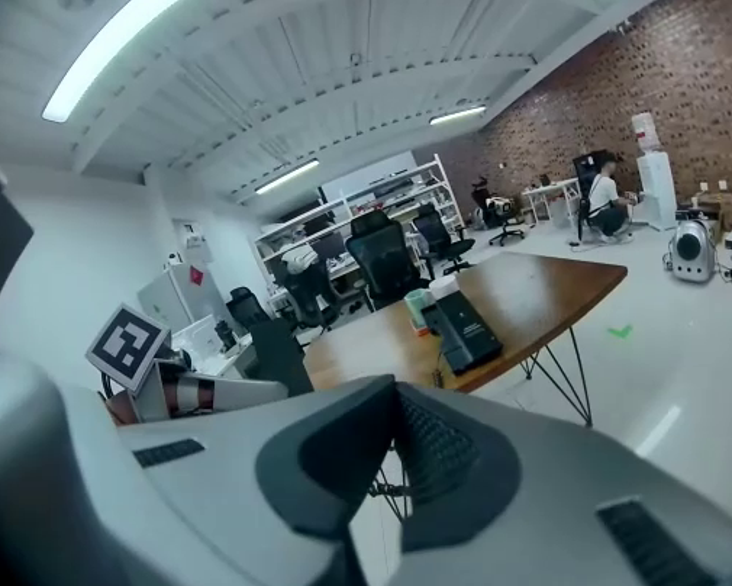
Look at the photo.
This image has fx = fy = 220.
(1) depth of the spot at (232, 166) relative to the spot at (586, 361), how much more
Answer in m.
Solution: 1.93
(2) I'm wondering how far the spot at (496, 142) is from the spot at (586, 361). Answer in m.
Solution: 4.41
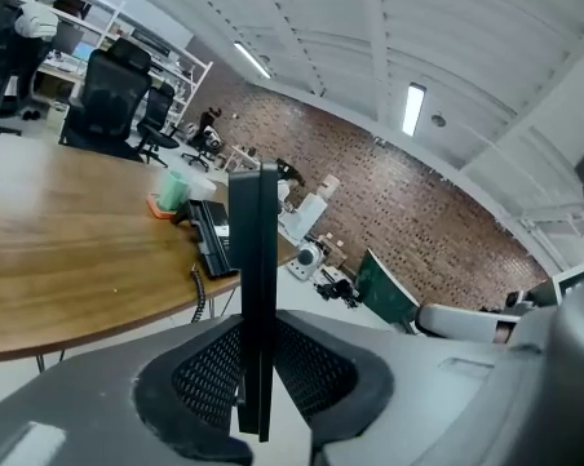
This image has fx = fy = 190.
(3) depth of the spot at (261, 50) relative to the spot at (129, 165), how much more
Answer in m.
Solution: 2.36
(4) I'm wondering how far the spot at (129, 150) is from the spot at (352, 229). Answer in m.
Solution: 3.17
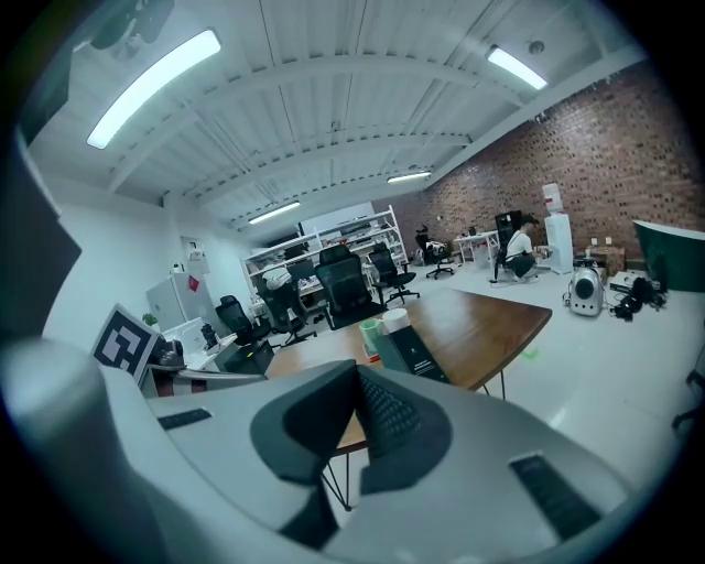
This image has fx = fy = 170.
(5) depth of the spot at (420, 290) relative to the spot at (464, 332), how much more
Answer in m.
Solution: 2.46
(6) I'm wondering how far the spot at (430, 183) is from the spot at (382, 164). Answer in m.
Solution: 1.62
